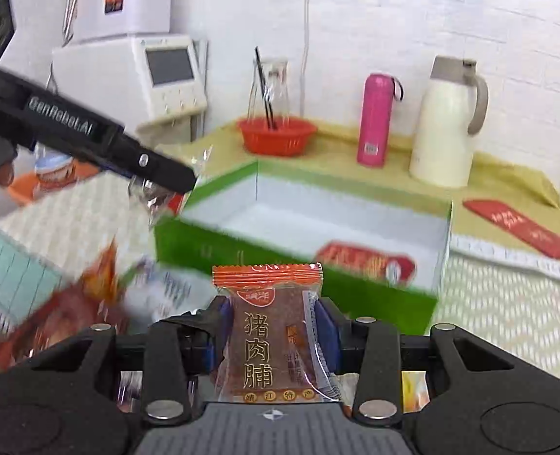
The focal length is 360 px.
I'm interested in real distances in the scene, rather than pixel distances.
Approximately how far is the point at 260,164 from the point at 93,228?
0.252 m

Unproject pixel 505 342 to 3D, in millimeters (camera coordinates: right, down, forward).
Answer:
(213, 111, 285)

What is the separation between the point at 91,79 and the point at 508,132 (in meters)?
1.038

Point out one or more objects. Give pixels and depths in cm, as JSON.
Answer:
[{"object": "orange pork jerky packet", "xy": [268, 332], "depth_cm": 13.8}, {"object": "box", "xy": [362, 293], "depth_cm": 26.8}]

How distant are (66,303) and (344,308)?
8.49 inches

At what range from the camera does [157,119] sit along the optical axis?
0.805 meters

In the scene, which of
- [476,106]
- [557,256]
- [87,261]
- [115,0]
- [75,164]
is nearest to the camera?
[87,261]

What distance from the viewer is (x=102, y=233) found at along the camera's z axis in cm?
43.8

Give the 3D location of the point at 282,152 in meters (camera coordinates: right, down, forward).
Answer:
(0.006, -0.160, 0.765)

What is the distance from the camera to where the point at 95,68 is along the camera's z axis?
0.801 m

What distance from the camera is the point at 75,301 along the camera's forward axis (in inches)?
9.29

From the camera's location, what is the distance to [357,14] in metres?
0.718

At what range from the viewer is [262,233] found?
45.7cm

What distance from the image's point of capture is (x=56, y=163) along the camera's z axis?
0.781 meters

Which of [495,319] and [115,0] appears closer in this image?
[495,319]

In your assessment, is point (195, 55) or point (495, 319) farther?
point (195, 55)

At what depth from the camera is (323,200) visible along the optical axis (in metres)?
0.487

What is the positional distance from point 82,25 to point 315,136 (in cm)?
73.7
